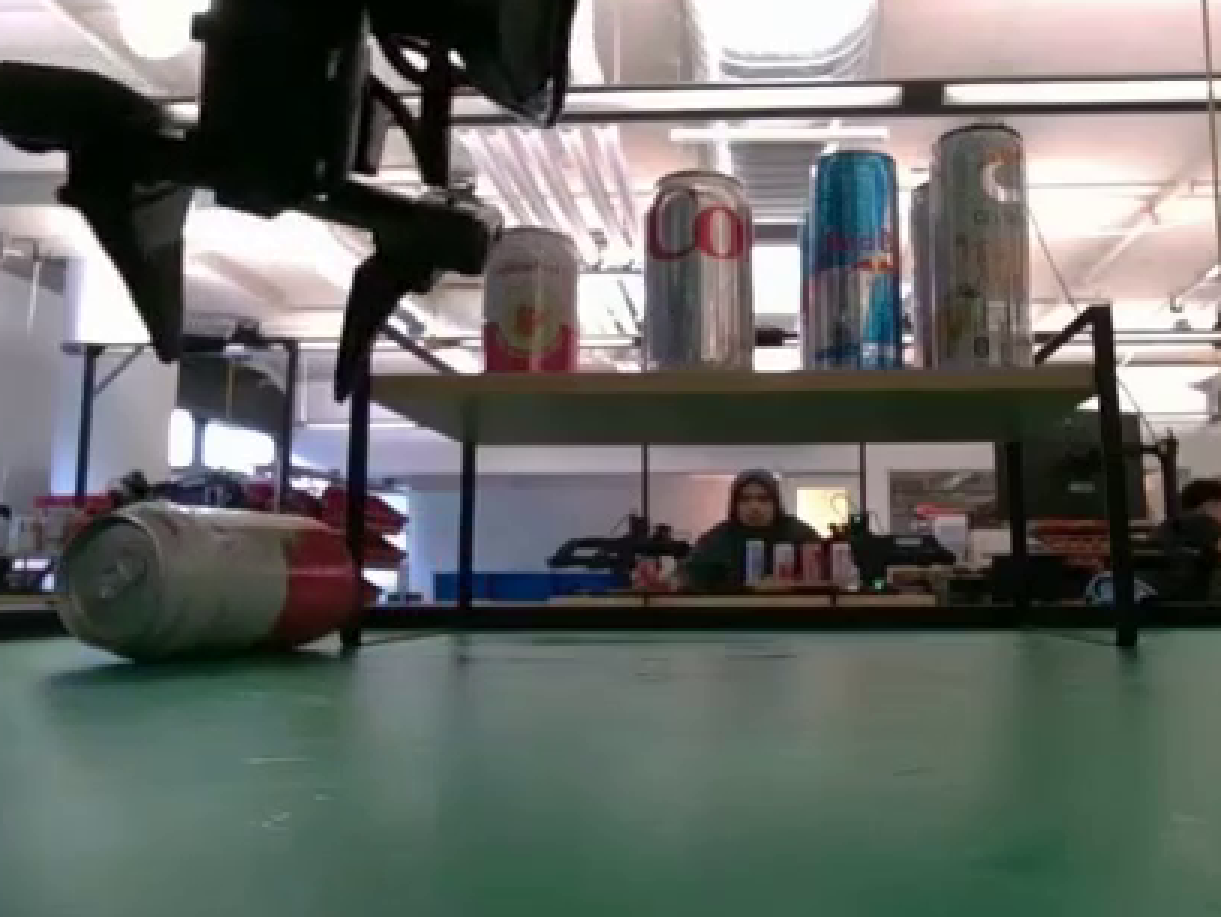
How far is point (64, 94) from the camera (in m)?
0.367
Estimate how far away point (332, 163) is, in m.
0.380
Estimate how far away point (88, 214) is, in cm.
36.9
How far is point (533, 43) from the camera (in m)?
0.341
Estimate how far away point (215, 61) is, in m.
0.355
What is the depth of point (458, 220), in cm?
38.0
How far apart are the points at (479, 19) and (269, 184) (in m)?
0.121
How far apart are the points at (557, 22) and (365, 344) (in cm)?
14.9
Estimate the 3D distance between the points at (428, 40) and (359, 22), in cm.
3.8
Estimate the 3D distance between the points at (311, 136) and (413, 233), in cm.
5.0
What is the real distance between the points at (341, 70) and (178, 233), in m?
0.109
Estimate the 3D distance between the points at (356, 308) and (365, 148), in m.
0.071
